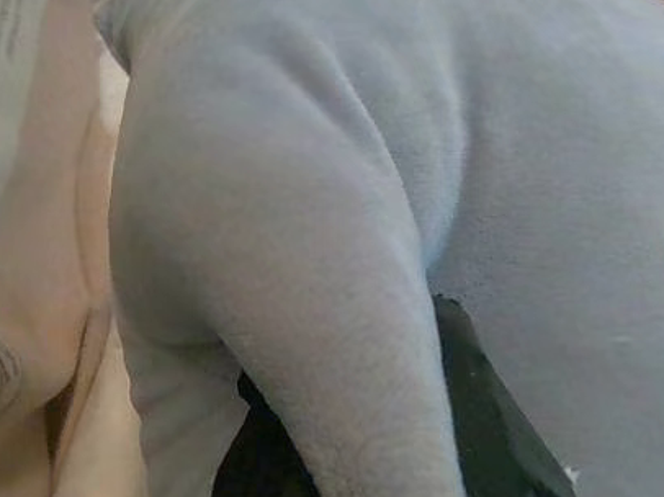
**Question:** distance camera the surface at <82, 492>
Answer in a sentence.
**Answer:** The distance from the camera to the surface at <82, 492> comes out to 328 millimetres.

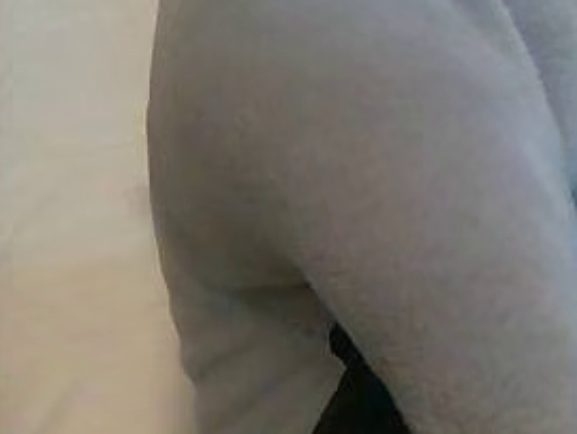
**Question:** distance camera the surface at <101, 144>
Answer in a sentence.
**Answer:** The distance from the camera to the surface at <101, 144> comes out to 490 millimetres.

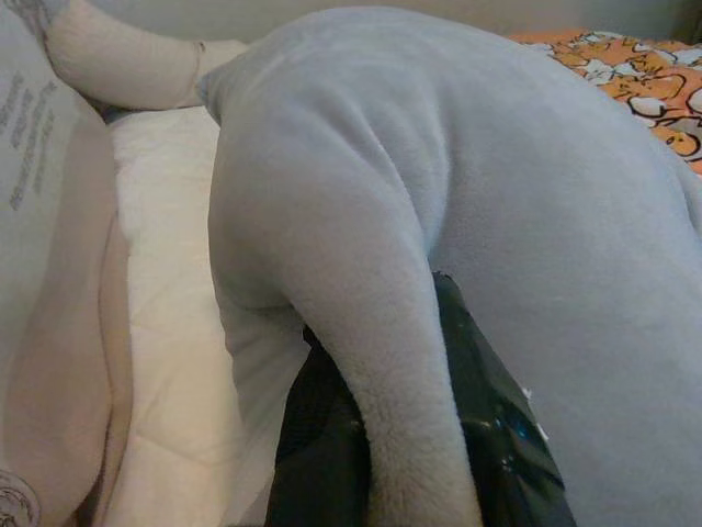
**Question:** distance camera the surface at <168, 63>
Answer in a sentence.
**Answer:** The distance from the camera to the surface at <168, 63> comes out to 914 millimetres.

